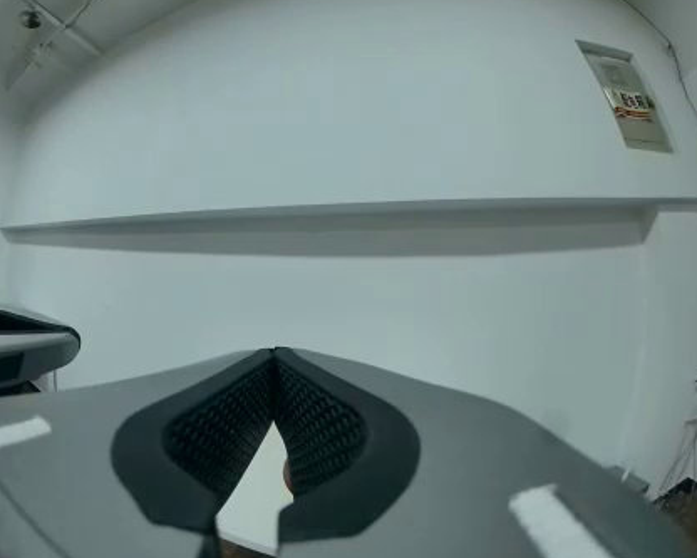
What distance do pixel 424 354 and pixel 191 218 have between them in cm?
107.2

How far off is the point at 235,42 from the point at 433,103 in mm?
1003

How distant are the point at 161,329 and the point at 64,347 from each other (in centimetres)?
108.2

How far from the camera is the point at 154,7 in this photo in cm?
80.3

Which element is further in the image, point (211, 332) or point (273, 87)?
point (211, 332)

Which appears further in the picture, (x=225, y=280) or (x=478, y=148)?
(x=225, y=280)

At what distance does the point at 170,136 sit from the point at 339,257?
3.048ft

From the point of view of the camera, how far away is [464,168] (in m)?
0.728

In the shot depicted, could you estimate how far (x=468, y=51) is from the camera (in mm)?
735

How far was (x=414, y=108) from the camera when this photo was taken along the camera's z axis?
2.441 ft

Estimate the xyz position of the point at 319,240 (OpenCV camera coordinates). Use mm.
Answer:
(-105, -140, 923)

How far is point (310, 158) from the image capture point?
76.2 cm

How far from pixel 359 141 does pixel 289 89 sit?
0.378 meters

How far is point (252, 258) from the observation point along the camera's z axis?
3.092ft

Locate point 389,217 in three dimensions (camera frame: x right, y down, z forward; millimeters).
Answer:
(152, -217, 907)

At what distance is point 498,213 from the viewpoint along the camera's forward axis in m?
0.879

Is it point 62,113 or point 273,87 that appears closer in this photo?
point 273,87

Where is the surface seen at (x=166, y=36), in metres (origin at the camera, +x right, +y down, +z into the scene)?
(-1.091, -1.557, 0.869)

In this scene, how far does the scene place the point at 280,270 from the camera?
93.4 cm

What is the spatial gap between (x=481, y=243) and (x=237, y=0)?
1834 millimetres

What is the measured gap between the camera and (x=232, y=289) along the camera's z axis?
94.7 cm
